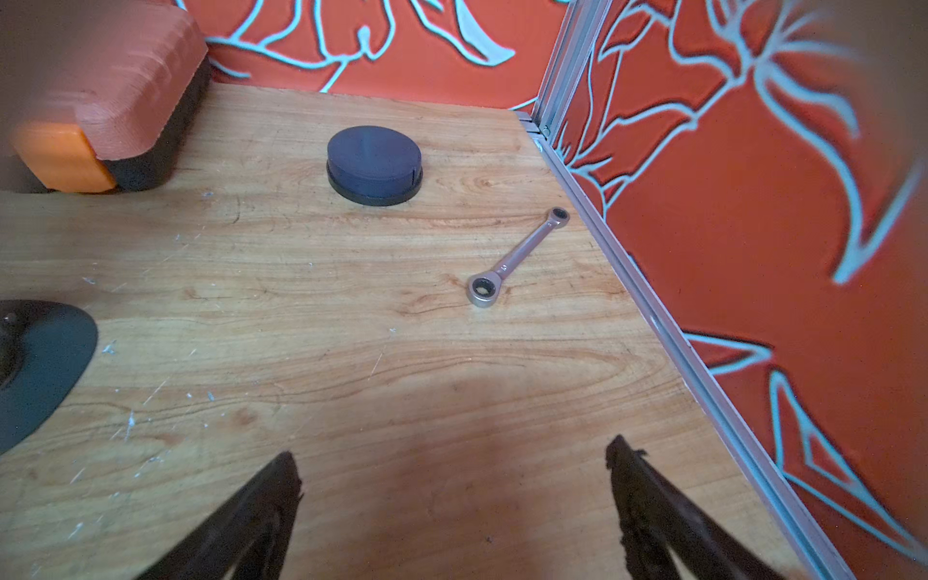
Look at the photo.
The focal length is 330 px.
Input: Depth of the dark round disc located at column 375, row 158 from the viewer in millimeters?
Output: 274 mm
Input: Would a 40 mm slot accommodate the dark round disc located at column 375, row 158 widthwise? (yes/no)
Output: no
